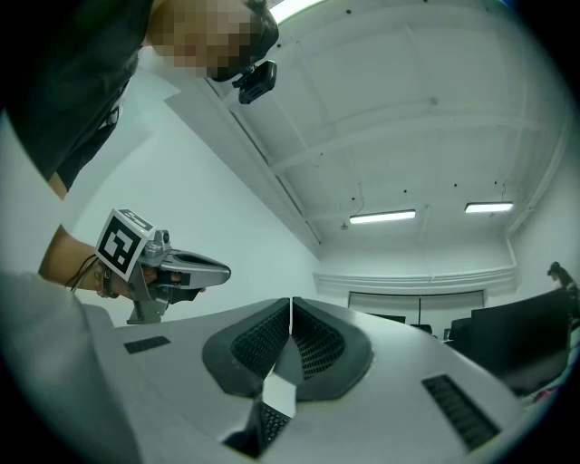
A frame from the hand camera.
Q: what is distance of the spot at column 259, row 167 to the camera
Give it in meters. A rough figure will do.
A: 2.46 meters
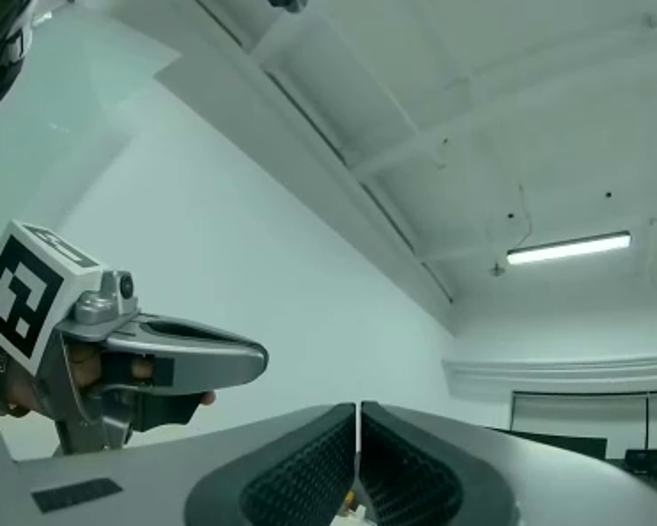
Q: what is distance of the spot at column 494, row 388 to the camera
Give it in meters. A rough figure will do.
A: 3.08 meters
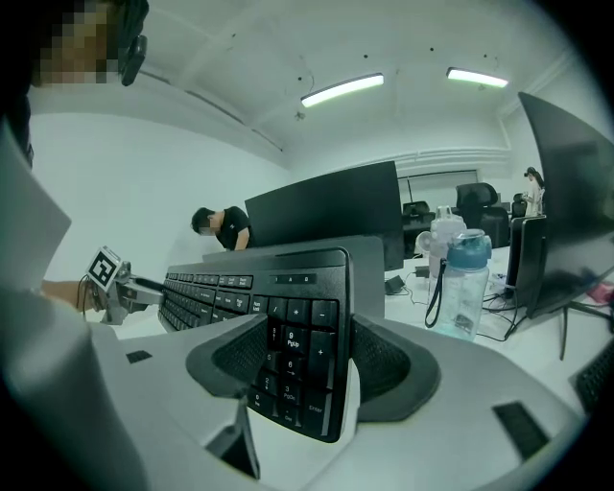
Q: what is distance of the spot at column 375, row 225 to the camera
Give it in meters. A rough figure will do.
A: 0.45 meters
